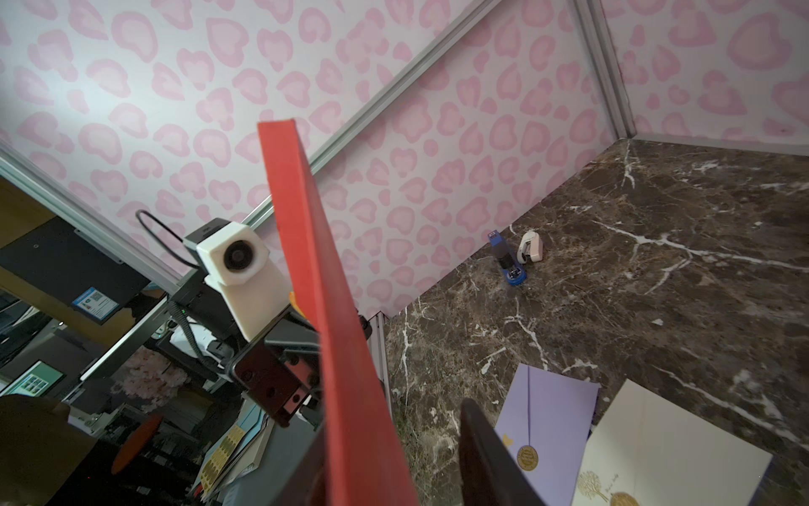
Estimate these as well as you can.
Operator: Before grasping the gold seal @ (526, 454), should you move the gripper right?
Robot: yes
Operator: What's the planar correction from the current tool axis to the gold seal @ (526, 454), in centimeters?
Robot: right 15.5 centimeters / down 28.0 centimeters
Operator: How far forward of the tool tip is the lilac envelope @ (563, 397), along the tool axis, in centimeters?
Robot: 19.2 centimeters
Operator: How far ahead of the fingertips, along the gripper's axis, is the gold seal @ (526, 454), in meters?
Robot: 0.151 meters
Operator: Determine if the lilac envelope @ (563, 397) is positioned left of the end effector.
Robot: no
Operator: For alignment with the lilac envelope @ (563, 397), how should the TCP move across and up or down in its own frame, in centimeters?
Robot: right 20.9 centimeters / down 23.4 centimeters
